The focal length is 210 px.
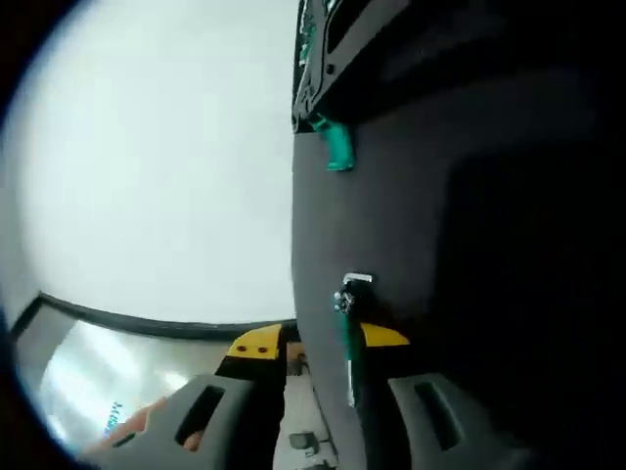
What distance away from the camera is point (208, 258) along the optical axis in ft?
1.611

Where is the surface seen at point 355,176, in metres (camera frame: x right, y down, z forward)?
(0.029, -0.045, 0.153)

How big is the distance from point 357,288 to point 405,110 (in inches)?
4.93

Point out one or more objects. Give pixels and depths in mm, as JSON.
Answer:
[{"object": "toolbox", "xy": [411, 196], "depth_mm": 89}, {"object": "white wall", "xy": [156, 166], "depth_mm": 386}]

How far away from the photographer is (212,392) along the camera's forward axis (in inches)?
1.99

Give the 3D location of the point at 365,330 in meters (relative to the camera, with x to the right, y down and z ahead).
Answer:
(0.025, 0.050, 0.099)

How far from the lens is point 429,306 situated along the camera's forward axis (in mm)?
77

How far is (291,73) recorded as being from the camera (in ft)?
1.333

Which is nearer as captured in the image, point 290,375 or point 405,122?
point 405,122

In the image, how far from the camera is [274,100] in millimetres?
421

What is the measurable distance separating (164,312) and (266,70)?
0.755 meters

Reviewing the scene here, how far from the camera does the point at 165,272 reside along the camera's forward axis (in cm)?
46.5

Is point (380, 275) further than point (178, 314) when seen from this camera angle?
No

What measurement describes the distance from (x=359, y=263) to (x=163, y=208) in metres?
0.510

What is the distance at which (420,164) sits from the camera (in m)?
0.079

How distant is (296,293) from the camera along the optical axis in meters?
0.545

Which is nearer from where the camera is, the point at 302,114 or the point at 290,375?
the point at 302,114

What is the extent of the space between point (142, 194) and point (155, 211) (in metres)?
0.064
